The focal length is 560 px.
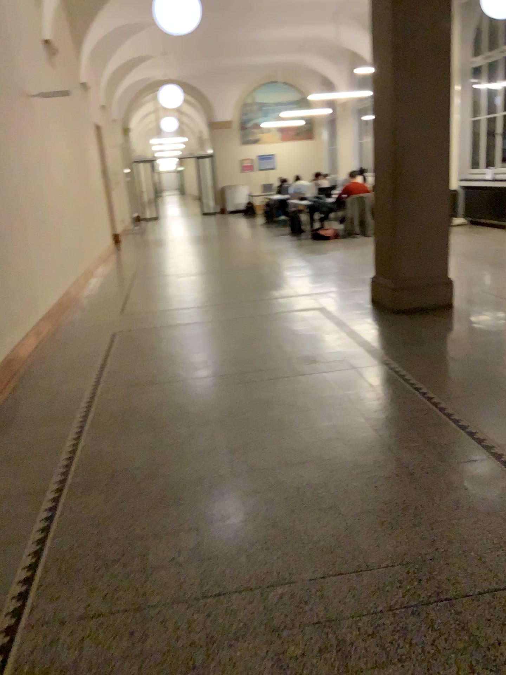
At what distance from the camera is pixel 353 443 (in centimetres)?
295

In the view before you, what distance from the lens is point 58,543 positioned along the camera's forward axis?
2.31m

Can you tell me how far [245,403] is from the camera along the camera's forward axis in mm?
3561

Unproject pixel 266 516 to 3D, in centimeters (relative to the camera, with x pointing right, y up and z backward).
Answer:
(6, -78, -238)

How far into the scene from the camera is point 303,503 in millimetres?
2449

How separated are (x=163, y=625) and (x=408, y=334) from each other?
3.37 meters

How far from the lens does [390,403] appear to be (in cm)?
340

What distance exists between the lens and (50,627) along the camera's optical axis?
6.12 ft

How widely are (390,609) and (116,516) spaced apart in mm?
1214

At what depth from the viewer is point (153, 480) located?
2732 mm

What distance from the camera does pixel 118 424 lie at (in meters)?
3.38

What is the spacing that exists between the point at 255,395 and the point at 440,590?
1.93 meters

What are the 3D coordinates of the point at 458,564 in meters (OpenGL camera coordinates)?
(0.73, -0.83, -2.00)

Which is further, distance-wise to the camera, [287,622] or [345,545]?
[345,545]

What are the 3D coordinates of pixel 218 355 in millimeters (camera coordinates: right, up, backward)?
(-263, -206, -4492)

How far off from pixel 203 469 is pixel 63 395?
1.58 meters

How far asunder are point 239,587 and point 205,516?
47cm

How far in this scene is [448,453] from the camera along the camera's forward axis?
277 centimetres

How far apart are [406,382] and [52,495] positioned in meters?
2.24
